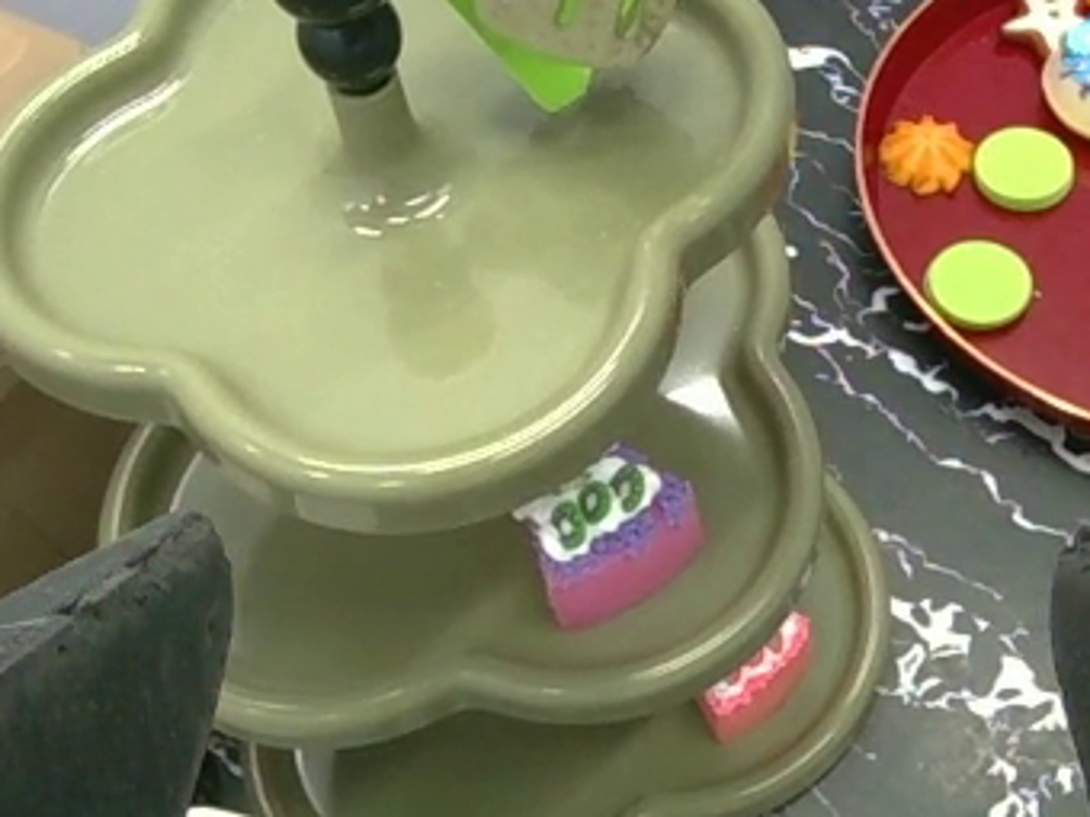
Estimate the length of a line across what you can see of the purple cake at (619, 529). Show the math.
Actual size ≈ 4.7 cm
Edges: (545, 583), (686, 483)
Apparent size = √((686 - 545)² + (583 - 483)²) = 173 px
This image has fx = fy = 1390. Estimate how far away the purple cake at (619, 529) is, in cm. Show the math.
Depth = focal length · actual size / apparent size = 1390 · 4.7 / 173 = 37.8 cm
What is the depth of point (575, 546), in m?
0.373
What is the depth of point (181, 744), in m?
0.134
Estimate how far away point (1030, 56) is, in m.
0.674
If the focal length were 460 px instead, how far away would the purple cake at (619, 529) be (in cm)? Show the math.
Depth = focal length · actual size / apparent size = 460 · 4.7 / 173 = 12.5 cm
